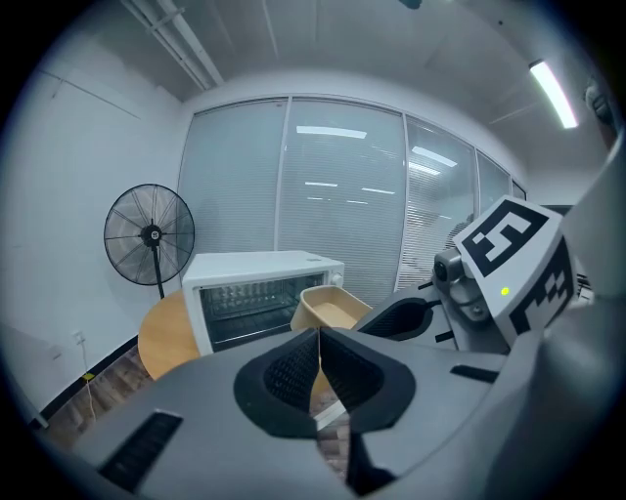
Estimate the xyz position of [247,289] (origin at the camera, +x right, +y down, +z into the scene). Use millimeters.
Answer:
(-253, 147, 526)

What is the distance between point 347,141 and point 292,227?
87.2cm

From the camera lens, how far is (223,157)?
3.529ft

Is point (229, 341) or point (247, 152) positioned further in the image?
point (247, 152)

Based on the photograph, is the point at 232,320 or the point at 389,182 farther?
the point at 389,182

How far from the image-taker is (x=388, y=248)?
118.8 cm

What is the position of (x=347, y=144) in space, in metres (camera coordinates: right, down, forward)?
(0.281, -0.902, 1.063)

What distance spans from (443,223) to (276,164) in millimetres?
1636

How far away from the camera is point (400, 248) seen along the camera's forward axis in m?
1.19

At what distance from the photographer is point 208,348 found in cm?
24.3

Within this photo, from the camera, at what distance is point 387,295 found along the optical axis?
4.094 ft

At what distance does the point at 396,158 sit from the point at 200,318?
5.210 ft

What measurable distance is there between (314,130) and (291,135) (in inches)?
7.69

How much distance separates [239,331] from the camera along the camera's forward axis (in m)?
0.42

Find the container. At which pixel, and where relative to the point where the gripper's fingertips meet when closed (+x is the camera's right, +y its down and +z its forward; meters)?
(327, 307), offset (0.018, 0.058, 0.172)

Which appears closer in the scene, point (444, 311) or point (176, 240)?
point (444, 311)

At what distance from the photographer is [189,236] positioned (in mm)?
1125

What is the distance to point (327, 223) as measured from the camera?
1.16 m
